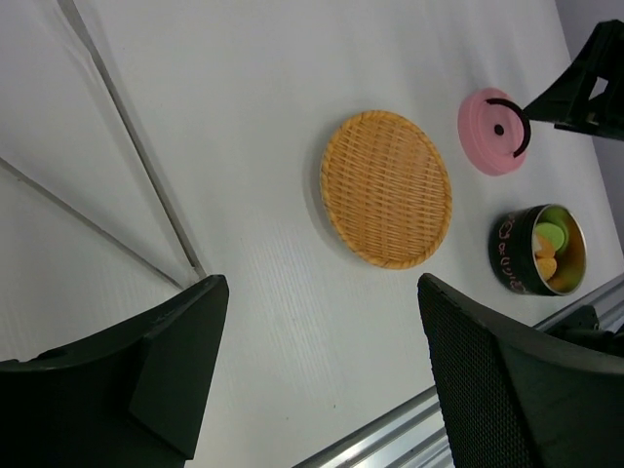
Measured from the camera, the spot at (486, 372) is 87 millimetres away.
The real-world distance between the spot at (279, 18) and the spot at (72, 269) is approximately 318 millimetres.
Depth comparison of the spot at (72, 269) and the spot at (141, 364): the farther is the spot at (72, 269).
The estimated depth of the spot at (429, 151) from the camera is 457 millimetres.
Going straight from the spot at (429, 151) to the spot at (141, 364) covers 433 millimetres.
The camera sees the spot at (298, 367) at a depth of 365 millimetres.
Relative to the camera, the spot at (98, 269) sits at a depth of 298 millimetres.
